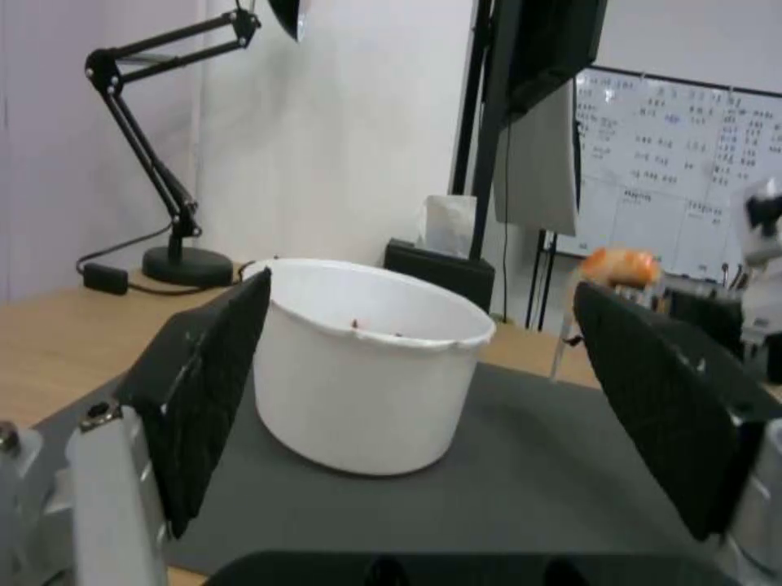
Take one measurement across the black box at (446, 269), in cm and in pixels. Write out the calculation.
Actual size: about 19.7 cm
Opposite edges: (388, 244), (492, 289)
Size in pixels = sqrt((492 - 388)^2 + (289 - 244)^2) = 113 px
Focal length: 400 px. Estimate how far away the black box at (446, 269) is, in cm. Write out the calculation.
Distance from the camera = focal length * actual size / size in pixels = 400 * 19.7 / 113 = 69.7 cm
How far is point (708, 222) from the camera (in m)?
2.746
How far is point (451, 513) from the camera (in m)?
0.293
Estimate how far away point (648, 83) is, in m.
2.579
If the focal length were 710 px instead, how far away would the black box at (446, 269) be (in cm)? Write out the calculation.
Distance from the camera = focal length * actual size / size in pixels = 710 * 19.7 / 113 = 123.8 cm
